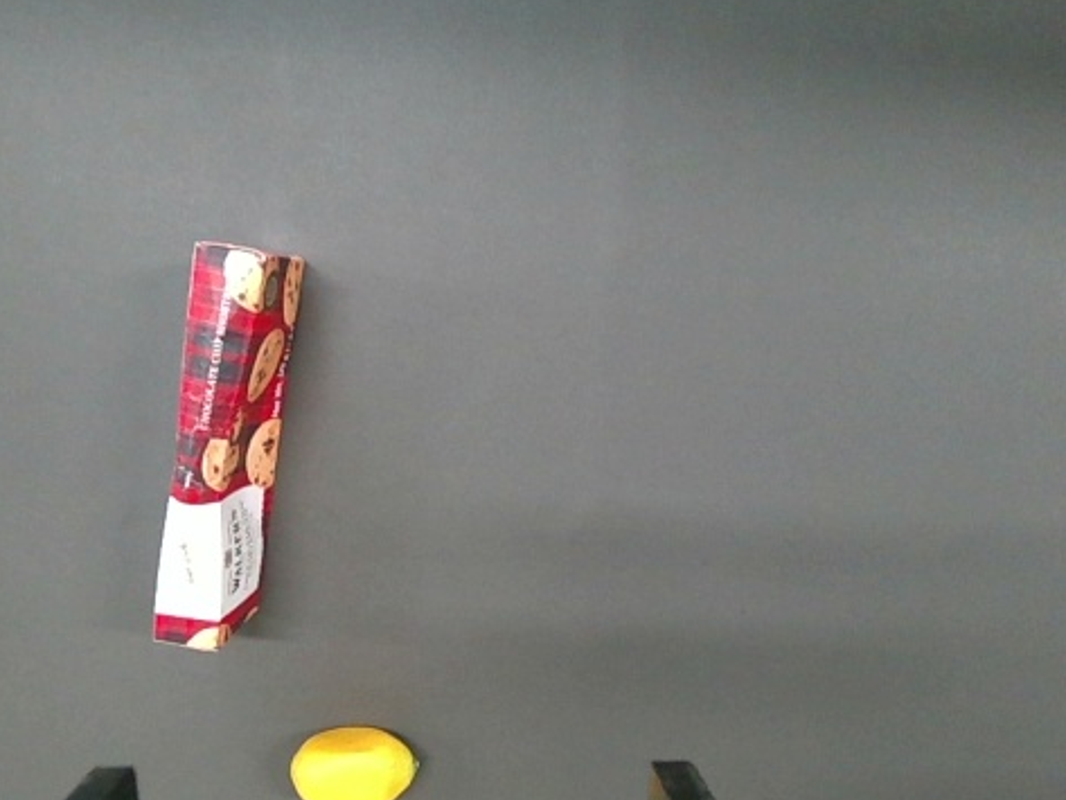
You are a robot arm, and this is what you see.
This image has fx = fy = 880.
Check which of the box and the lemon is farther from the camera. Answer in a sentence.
The lemon is more distant.
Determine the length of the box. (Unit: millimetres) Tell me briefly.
Around 226 millimetres, longest side.
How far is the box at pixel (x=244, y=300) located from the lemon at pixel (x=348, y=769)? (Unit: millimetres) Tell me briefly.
Best guess: 301 millimetres.
